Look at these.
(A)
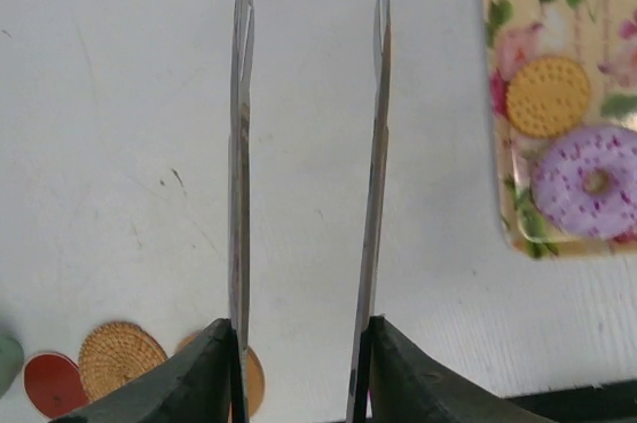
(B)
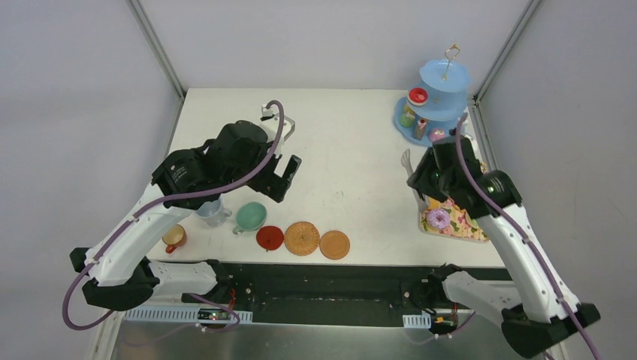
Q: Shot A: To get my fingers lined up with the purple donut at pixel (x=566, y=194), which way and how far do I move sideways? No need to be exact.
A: 15 centimetres right
